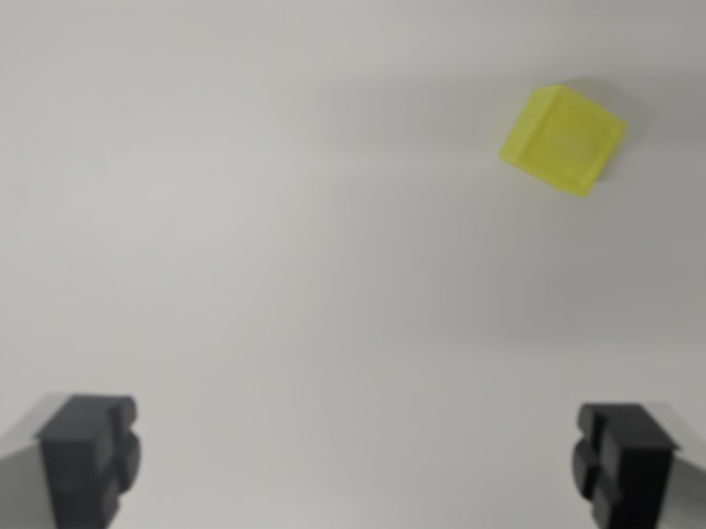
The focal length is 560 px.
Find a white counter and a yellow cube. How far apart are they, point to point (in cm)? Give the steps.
White counter: pixel (277, 243), depth ≈ 43.4 cm
Yellow cube: pixel (562, 139), depth ≈ 36.1 cm
Difference across the image ≈ 20.5 cm
Depth difference = 43.4 − 36.1 = 7.3 cm
Total distance = √(difference across the image² + depth difference²) = √(20.5² + 7.3²) = 21.8 cm
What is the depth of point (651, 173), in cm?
42.0
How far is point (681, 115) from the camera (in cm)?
40.9
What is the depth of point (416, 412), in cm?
46.9
